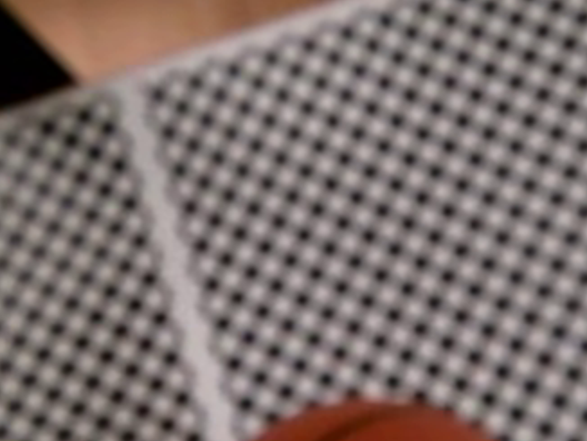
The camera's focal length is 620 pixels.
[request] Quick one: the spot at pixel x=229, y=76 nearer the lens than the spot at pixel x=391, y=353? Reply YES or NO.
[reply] NO.
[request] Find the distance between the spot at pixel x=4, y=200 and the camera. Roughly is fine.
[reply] About 8 inches.
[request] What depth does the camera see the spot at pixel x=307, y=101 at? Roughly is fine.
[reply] About 8 inches.
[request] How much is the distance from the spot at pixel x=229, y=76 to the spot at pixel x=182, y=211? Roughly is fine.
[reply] About 2 inches.
